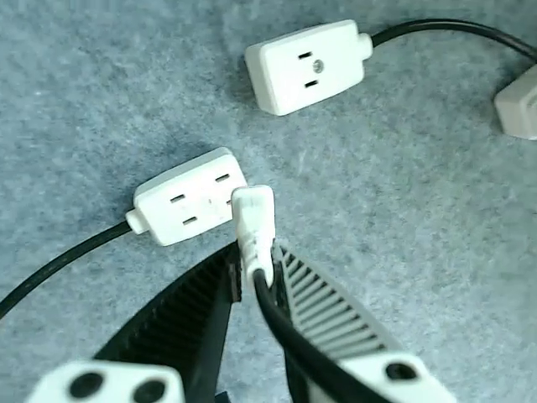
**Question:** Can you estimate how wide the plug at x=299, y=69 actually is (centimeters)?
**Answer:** Something like 3.0 centimeters.

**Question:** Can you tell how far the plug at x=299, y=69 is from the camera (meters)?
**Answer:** Somewhere near 0.162 meters.

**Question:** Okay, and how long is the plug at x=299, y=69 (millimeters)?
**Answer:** 60 millimeters, roughly.

